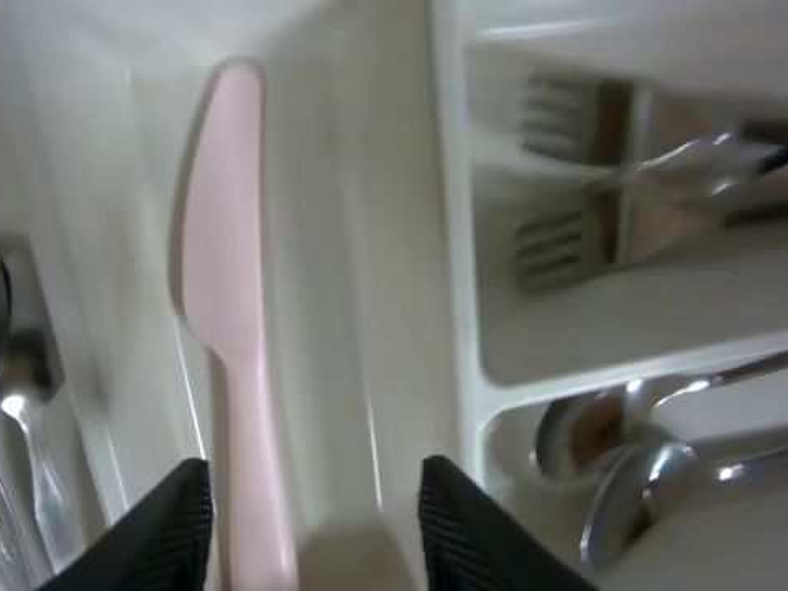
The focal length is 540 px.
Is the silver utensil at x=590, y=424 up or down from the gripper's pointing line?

down

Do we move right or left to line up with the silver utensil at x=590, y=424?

right

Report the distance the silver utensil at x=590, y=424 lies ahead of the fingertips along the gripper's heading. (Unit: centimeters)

6.2cm

